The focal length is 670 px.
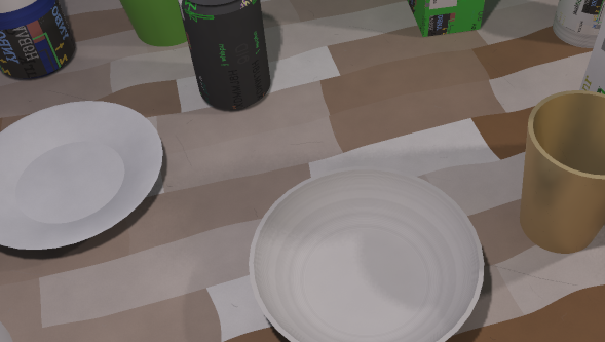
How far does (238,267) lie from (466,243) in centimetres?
15.4

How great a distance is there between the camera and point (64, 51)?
1.964ft

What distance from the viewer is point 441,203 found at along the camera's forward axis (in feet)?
1.47

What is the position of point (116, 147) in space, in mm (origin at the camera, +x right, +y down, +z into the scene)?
(-147, -19, 533)

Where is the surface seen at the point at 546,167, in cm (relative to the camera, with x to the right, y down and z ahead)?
(14.5, -0.2, 39.0)

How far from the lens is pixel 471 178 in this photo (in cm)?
49.7

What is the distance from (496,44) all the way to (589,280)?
24.8 centimetres

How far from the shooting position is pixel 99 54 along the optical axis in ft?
2.03

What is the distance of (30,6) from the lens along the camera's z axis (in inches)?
21.64

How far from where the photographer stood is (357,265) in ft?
1.47

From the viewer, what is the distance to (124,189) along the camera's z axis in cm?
50.1

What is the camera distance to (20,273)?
46.8 centimetres

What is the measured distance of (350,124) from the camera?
54.1cm

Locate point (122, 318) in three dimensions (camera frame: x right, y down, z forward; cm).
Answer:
(-11.6, 9.6, 44.0)
